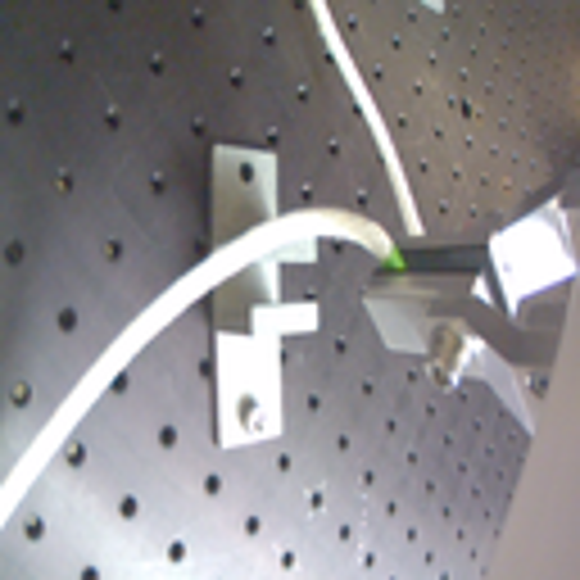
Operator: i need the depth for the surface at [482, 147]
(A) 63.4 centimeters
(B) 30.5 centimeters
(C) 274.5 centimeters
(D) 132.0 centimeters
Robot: B
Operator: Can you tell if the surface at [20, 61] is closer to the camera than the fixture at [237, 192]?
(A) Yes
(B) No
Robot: A
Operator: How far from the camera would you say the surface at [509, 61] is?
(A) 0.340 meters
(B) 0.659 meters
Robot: A
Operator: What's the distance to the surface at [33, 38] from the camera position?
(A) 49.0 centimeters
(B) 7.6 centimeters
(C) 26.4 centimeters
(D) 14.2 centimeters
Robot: D
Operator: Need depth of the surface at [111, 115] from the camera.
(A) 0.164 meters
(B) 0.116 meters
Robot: A
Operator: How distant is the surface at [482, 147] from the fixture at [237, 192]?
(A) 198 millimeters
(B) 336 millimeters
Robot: A
